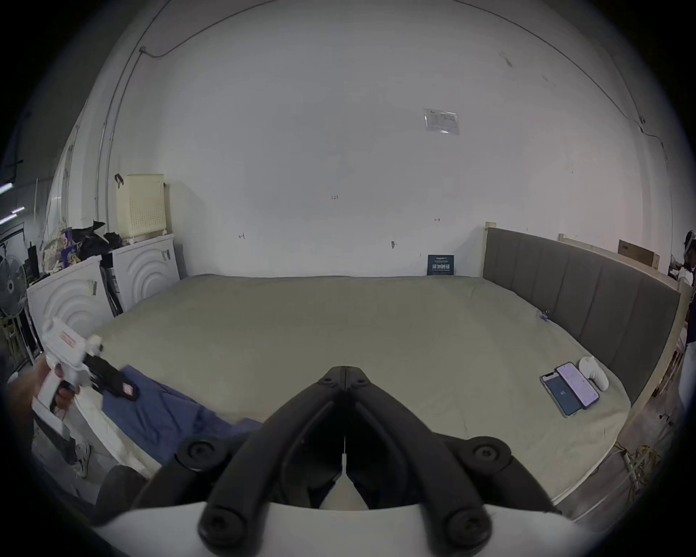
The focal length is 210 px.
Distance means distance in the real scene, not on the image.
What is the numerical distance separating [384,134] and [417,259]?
77.9 cm

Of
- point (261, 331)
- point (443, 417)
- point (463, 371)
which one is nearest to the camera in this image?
point (443, 417)

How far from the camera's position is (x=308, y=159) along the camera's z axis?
42.30 inches

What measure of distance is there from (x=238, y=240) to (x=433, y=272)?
128.0 centimetres

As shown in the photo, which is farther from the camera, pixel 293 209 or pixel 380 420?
pixel 293 209

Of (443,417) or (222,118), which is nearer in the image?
(443,417)

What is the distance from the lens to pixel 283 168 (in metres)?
1.098

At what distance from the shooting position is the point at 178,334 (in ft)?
1.860

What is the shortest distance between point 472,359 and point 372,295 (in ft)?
1.738

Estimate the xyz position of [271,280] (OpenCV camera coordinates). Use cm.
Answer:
(-45.9, 0.9, 118.2)

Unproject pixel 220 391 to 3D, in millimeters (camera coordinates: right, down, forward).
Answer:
(-295, 260, 372)

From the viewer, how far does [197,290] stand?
1010 millimetres

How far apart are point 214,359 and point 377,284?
0.824m

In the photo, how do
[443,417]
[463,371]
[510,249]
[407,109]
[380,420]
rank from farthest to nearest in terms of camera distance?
[407,109] > [510,249] > [463,371] > [443,417] > [380,420]

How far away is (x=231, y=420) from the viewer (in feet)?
0.996

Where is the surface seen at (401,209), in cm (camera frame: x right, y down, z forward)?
(30.9, -40.4, 112.3)

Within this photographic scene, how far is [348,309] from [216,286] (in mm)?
850

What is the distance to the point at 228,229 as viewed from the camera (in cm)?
123.2

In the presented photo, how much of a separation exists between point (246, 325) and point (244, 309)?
13.9 centimetres

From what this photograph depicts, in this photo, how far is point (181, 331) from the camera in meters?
0.585

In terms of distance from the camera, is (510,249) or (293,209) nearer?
(510,249)

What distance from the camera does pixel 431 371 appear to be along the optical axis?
0.442 meters

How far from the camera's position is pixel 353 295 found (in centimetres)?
92.0
